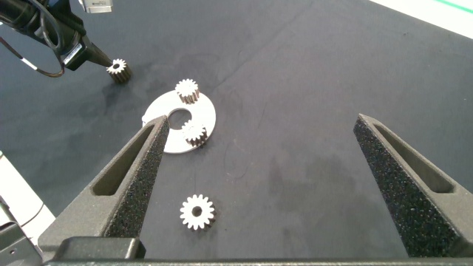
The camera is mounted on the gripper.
Question: How wide is the small silver short-toothed smaller gear at column 186, row 88, for grasping purposes in centimetres? Format: JSON
Answer: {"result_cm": 3.9}

Question: Could you estimate how far the white disc is from the camera in centimetres? Format: JSON
Answer: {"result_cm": 47.6}

Question: How much distance lies between the white disc at column 168, row 103 and the small silver short-toothed smaller gear at column 186, row 88, point to point in centimetres? Format: JSON
Answer: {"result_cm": 5.4}

